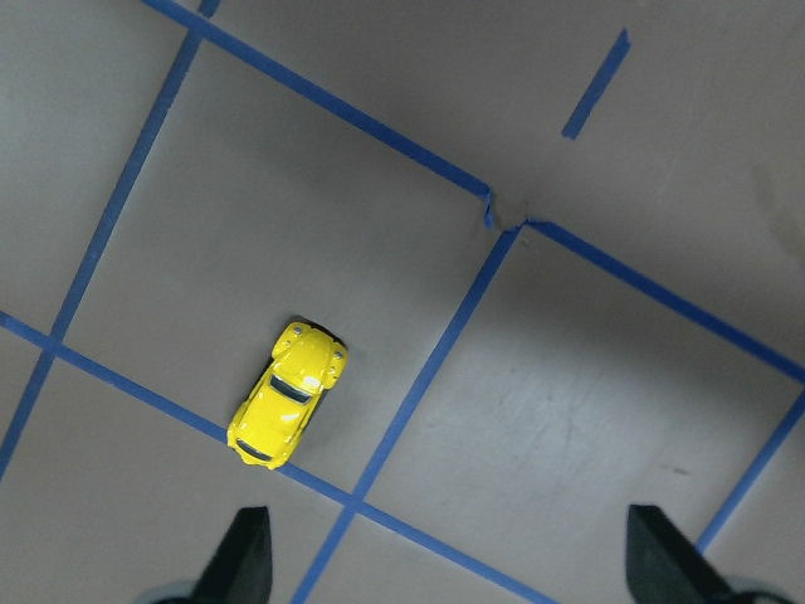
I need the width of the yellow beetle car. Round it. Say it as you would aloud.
four centimetres
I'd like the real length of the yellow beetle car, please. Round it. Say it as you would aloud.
ten centimetres
